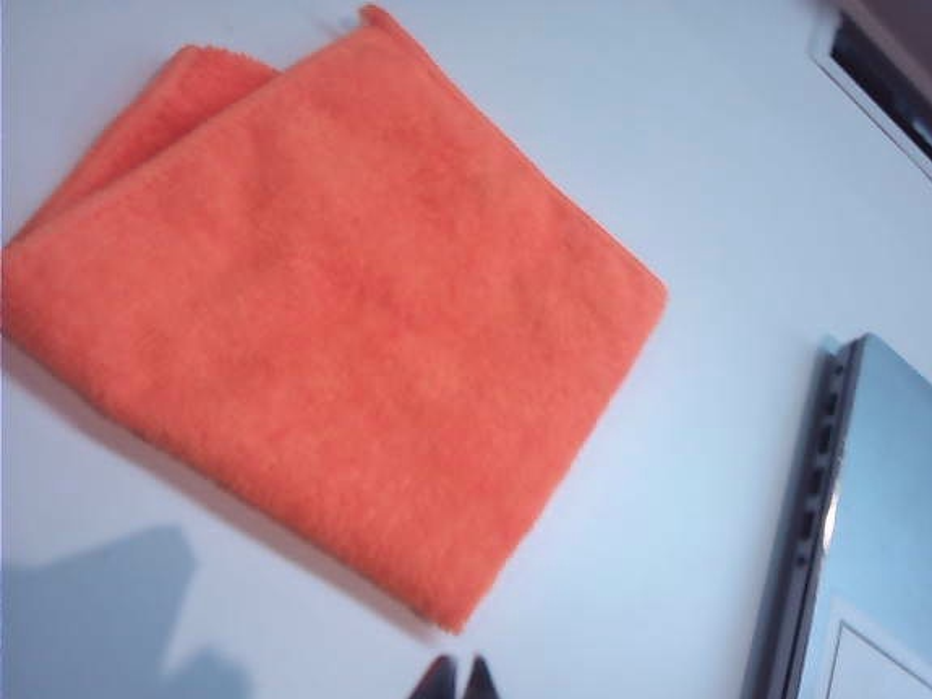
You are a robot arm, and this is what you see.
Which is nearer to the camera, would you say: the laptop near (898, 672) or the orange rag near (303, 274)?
Pretty sure it's the orange rag.
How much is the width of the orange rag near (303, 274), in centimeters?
16.6 cm or so.
